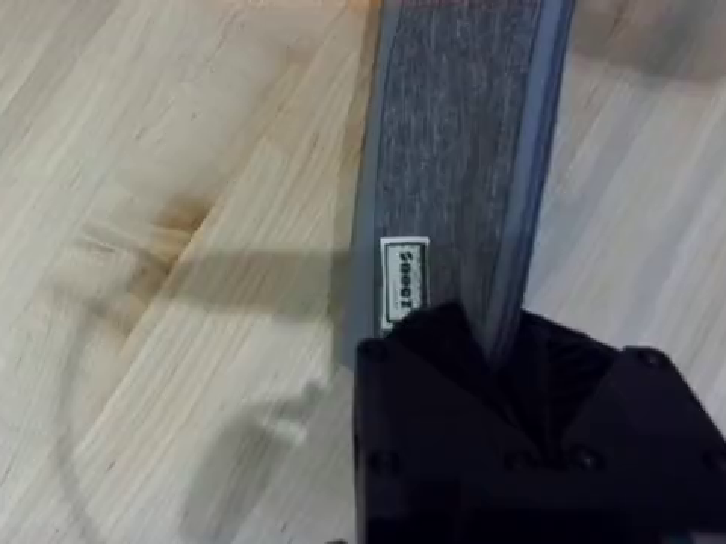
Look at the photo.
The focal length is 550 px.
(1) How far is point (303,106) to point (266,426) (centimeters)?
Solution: roughly 15.4 cm
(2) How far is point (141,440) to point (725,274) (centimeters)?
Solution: roughly 29.6 cm
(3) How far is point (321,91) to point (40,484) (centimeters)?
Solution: roughly 22.3 cm
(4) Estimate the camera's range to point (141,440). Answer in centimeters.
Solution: roughly 24.7 cm
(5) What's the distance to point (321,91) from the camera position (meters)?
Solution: roughly 0.268 m
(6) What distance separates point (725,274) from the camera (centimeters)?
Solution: roughly 28.4 cm
